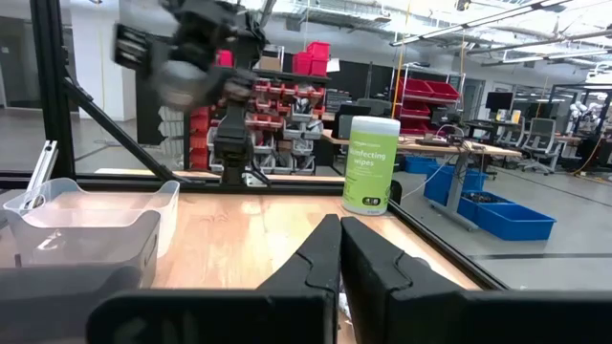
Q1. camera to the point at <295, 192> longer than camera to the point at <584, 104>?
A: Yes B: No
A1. B

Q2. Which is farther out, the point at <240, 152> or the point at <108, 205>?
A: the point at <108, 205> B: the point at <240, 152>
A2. B

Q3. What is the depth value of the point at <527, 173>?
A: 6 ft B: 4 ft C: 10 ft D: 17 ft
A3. D

